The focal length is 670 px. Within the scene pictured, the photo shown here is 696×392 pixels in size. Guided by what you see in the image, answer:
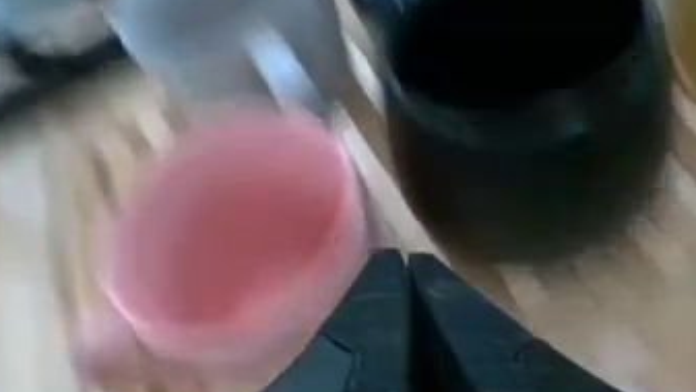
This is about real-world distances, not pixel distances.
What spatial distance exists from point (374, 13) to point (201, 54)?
0.092 m

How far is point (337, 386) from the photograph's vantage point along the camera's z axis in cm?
6.3

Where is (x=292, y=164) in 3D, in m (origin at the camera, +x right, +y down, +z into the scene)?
(-0.020, -0.012, 0.239)

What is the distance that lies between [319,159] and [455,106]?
7.3 cm

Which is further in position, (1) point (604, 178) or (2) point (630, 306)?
(2) point (630, 306)

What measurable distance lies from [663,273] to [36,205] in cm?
54.3

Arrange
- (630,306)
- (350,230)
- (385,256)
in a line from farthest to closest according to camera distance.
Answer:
(630,306), (350,230), (385,256)

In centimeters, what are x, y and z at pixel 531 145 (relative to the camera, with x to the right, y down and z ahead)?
(5.5, -1.5, 19.9)

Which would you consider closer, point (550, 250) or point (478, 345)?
point (478, 345)

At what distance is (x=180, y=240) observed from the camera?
0.244 meters

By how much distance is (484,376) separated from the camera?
6.5 cm

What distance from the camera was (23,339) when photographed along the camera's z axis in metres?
0.528

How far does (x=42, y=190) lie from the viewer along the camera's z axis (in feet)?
2.053

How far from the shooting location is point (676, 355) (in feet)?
0.839

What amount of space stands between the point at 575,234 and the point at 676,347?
6.8 centimetres

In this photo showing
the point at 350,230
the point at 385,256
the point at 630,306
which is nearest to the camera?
the point at 385,256

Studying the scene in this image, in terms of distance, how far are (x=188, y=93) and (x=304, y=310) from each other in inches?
6.36

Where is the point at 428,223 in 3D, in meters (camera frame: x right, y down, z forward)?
(0.031, 0.011, 0.261)

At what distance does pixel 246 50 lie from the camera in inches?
11.37

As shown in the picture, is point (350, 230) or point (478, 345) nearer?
point (478, 345)

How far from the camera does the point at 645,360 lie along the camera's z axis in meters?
0.258

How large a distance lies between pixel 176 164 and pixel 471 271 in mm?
136

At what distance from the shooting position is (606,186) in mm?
216
